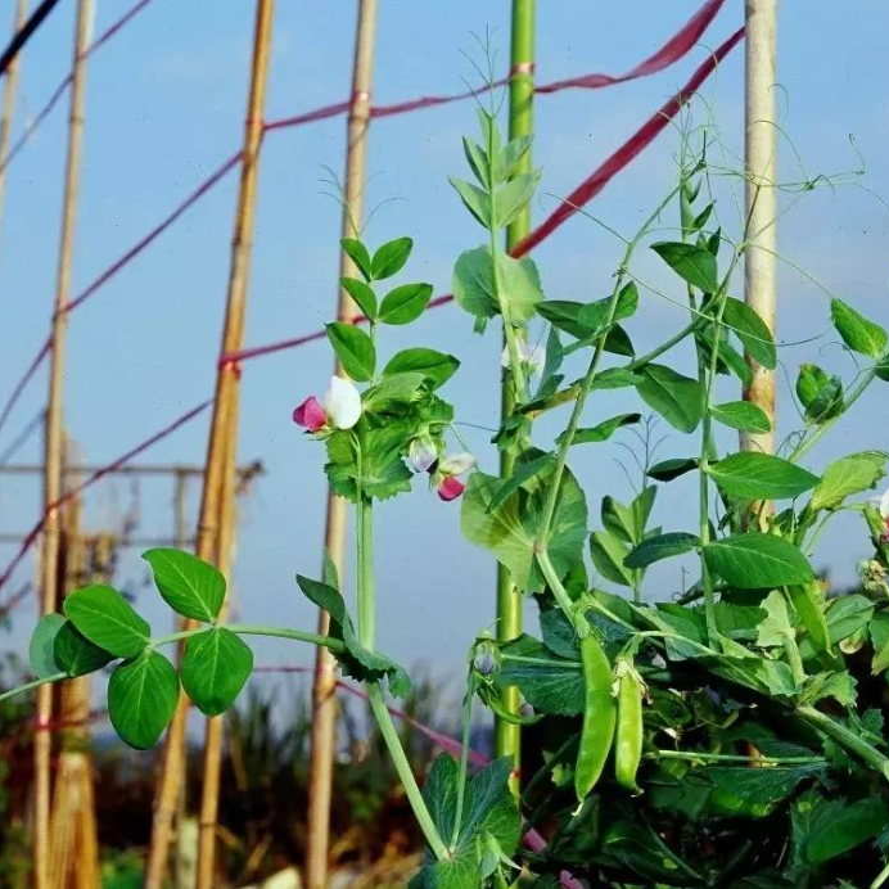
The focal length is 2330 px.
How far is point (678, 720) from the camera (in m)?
1.139
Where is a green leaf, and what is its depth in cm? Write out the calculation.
Location: (761, 475)
Endpoints: (707, 470), (817, 483)
Apparent span = sqrt((817 - 707)^2 + (483 - 470)^2) = 111 px
Actual span ≈ 5.1 cm
Distance = focal length * actual span / apparent span = 2330 * 5.1 / 111 = 107.1 cm
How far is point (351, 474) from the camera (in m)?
1.095
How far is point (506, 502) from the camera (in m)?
1.072
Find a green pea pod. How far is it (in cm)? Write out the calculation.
Location: (594, 717)
Endpoints: (583, 800), (598, 639)
Apparent span = sqrt((598 - 583)^2 + (800 - 639)^2) = 162 px
Actual span ≈ 6.8 cm
Distance = focal length * actual span / apparent span = 2330 * 6.8 / 162 = 97.8 cm
